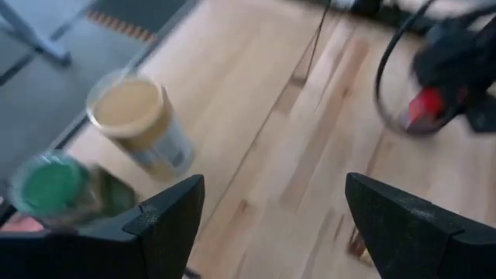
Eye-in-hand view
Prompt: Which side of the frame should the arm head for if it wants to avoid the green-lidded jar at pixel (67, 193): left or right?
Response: right

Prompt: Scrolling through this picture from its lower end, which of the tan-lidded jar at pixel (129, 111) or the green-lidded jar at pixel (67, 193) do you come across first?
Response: the green-lidded jar

